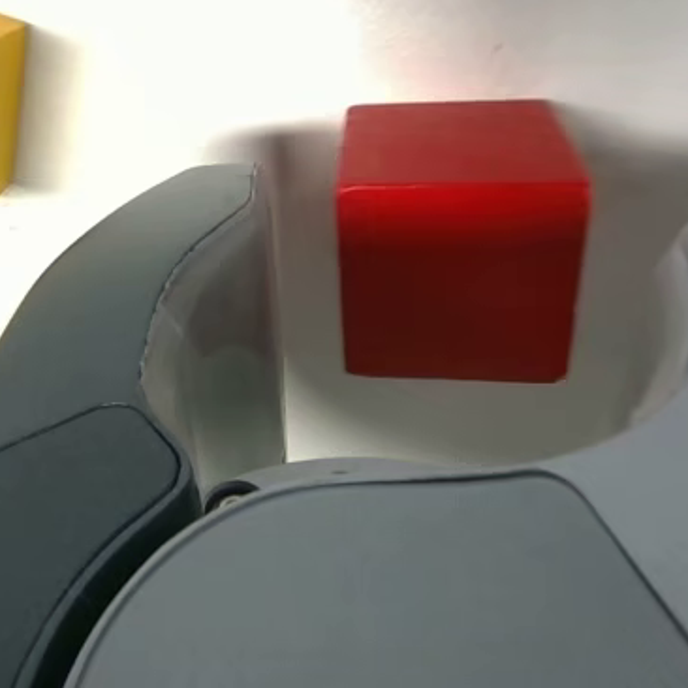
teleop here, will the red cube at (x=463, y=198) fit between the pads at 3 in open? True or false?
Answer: true
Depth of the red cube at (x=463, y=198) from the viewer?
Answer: approx. 11.0 cm
